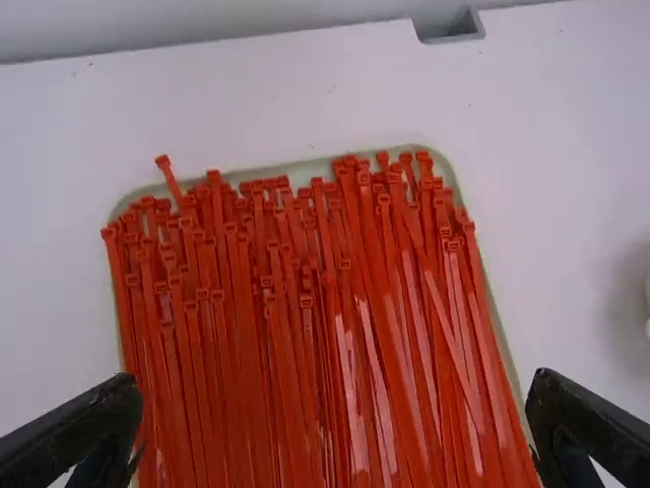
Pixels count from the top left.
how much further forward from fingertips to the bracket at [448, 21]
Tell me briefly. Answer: Something like 37.1 cm.
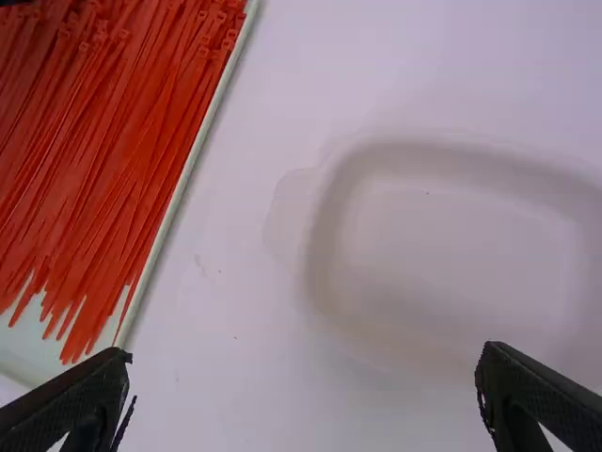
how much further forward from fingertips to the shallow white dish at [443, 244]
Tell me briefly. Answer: Something like 15.0 cm.
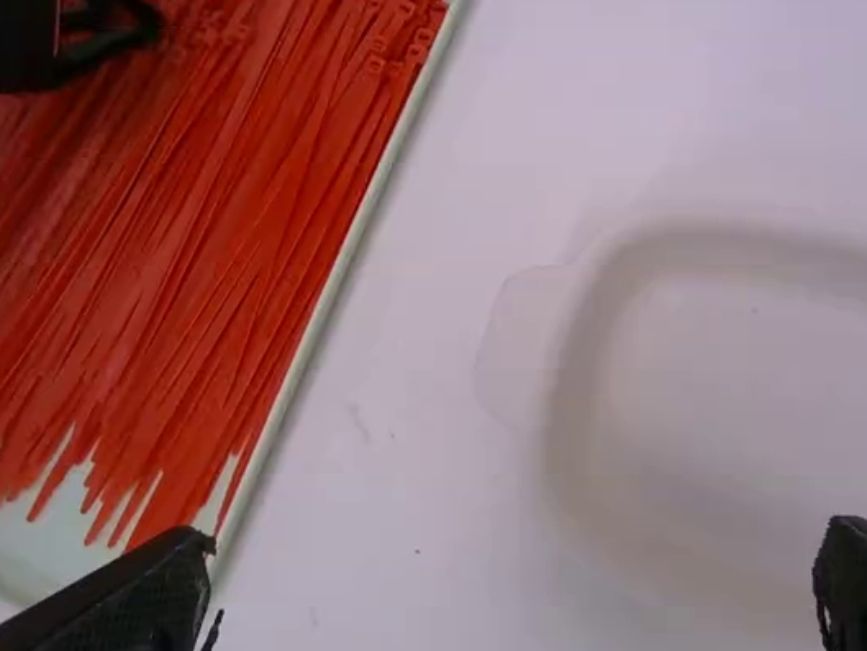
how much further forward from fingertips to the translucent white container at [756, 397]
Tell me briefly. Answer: Something like 14.5 cm.
